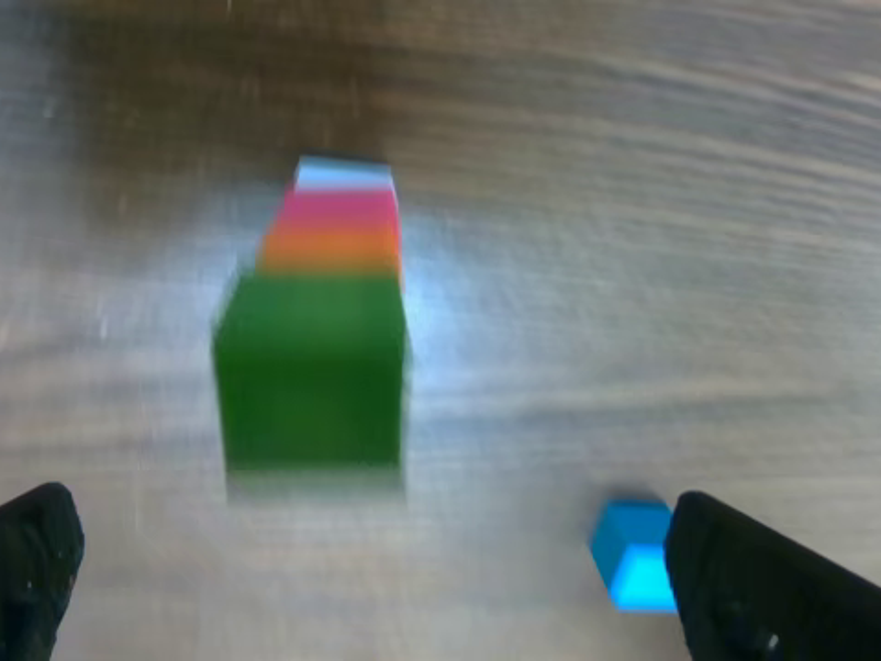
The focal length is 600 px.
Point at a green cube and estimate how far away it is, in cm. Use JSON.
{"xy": [312, 375], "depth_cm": 8.2}
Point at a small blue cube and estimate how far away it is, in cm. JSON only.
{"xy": [630, 549], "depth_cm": 21.1}
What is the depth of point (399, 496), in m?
0.223
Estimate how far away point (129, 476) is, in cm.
21.5
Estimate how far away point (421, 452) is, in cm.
21.4
